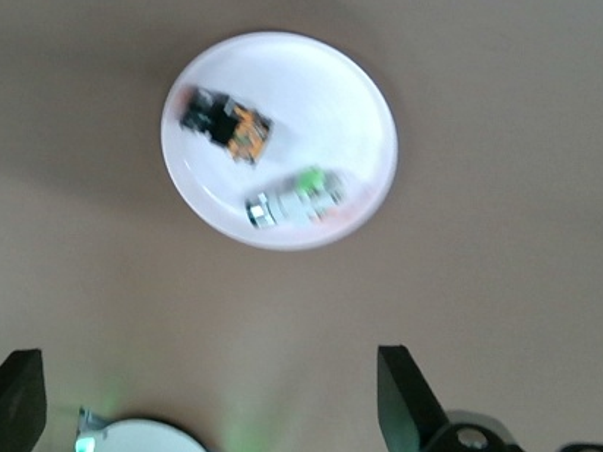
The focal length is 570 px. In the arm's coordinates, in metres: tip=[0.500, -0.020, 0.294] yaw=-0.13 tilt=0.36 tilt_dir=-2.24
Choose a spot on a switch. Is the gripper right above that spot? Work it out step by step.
Switch: pixel (231, 127)
Going straight down, the gripper lands at: (303, 74)
Offset right in the picture ≈ -0.052 m
Offset up in the picture ≈ -0.040 m
Picture right, in the arm's axes = (cos(yaw), sin(yaw)) = (cos(-0.13), sin(-0.13)) = (0.992, -0.130)
Picture up, in the arm's axes = (-sin(yaw), cos(yaw)) = (0.130, 0.992)
Move = offset right × picture right + offset up × picture up = -0.052 × (0.992, -0.130) + (-0.040) × (0.130, 0.992) = (-0.057, -0.033) m
Target = tip + move = (0.500, -0.020) + (-0.057, -0.033) = (0.443, -0.053) m
Length of the move = √((-0.057)² + (-0.033)²) = 0.066 m
Lined up (within 0.02 m)? 0.066 ≥ 0.02, so no
